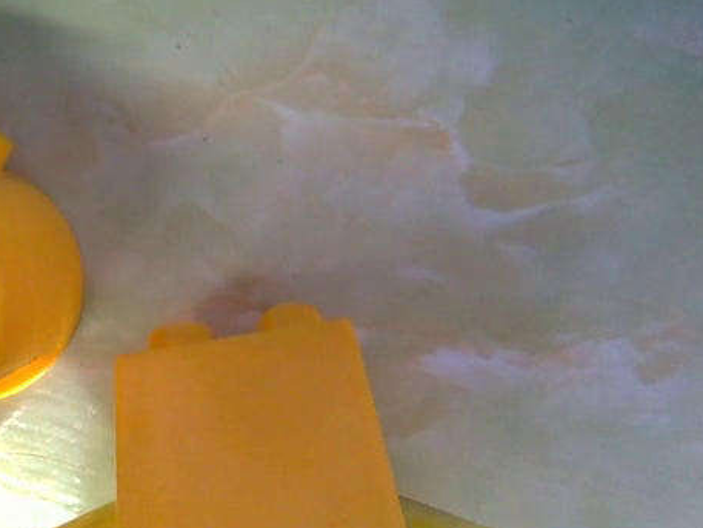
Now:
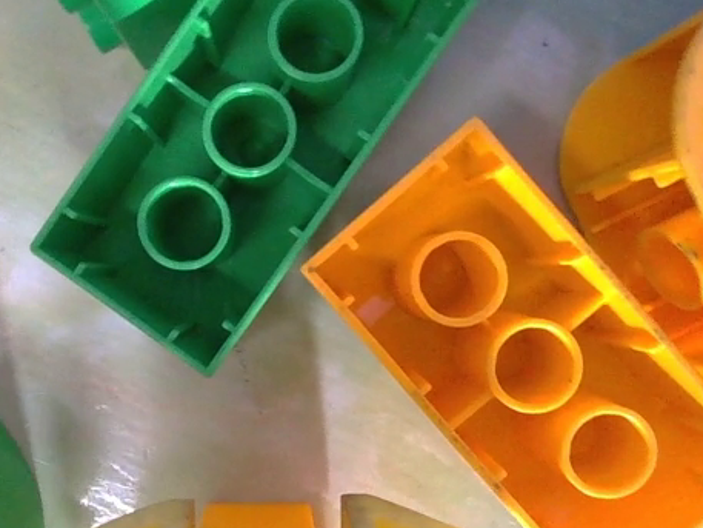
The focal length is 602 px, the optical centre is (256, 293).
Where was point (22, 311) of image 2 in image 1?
out of view
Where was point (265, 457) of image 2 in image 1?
out of view
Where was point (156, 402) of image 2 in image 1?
out of view
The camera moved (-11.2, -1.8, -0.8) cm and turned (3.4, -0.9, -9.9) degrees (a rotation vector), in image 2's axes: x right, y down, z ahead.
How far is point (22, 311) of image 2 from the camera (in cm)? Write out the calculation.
Match in image 1: out of view, so can't triangulate
Depth by eye ≈ 10.8 cm
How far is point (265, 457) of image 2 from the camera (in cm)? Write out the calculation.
Match in image 1: out of view, so can't triangulate
Depth by eye ≈ 10.8 cm
